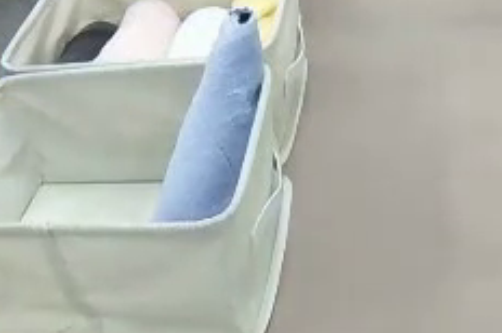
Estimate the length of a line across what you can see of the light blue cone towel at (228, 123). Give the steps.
True span ≈ 5.4 cm
Endpoints: (189, 111), (251, 130)
Apparent span = √((251 − 189)² + (130 − 111)²) = 65 px
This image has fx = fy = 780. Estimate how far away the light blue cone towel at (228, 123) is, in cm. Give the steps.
Depth = focal length × true span / apparent span = 780 × 5.4 / 65 = 64.8 cm
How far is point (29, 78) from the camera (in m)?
0.738
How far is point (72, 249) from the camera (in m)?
0.578
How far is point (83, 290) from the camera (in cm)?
61.2
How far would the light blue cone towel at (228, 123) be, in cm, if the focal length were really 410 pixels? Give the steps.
Depth = focal length × true span / apparent span = 410 × 5.4 / 65 = 34.1 cm
